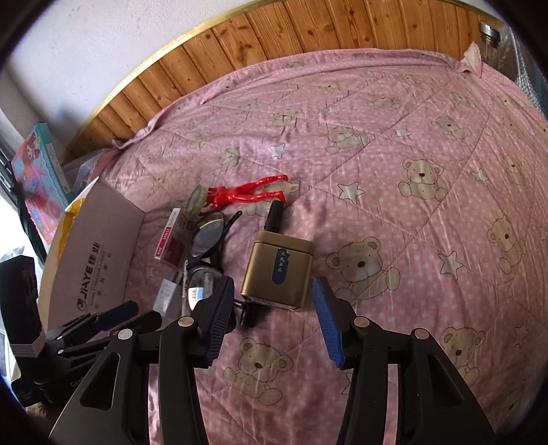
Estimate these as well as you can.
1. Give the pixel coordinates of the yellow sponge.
I can't answer that: there isn't a yellow sponge in the photo.
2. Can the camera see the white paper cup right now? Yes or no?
no
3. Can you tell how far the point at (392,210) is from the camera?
That's 0.187m.
